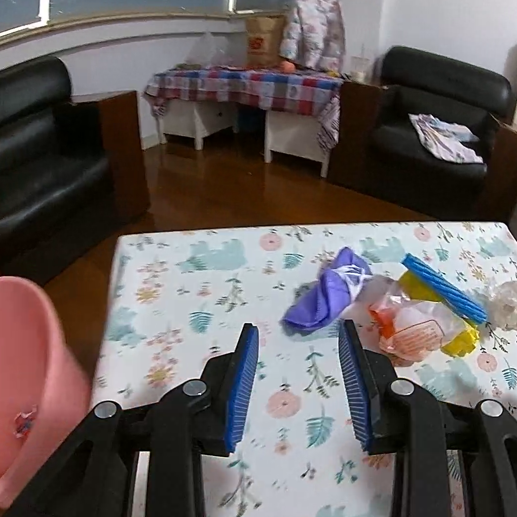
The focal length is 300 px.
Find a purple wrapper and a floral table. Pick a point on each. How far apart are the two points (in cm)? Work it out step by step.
Purple wrapper: at (327, 295), depth ≈ 24.2 cm
Floral table: at (208, 303), depth ≈ 25.5 cm
Offset in the image plane ≈ 10.1 cm
Depth offset = 25.5 − 24.2 = 1.3 cm
Straight-line distance = √(offset in the image plane² + depth offset²) = √(10.1² + 1.3²) = 10.2 cm
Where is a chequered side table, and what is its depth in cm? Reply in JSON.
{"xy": [248, 86], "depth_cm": 142.0}
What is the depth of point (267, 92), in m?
1.401
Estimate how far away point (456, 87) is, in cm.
135.7
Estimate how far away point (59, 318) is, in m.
0.724
